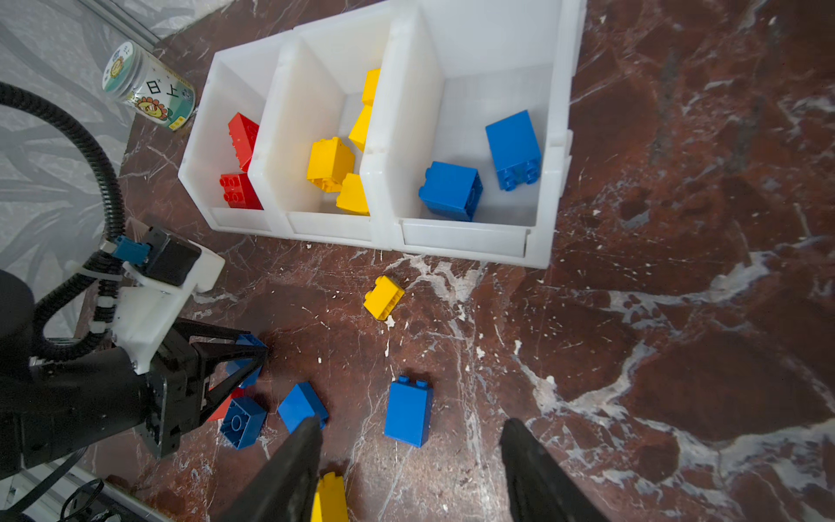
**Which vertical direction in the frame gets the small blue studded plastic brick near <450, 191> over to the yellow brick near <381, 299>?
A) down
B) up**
A

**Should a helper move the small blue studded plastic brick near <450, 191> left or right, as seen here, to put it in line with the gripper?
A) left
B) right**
A

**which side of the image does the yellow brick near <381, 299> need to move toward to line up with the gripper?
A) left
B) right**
B

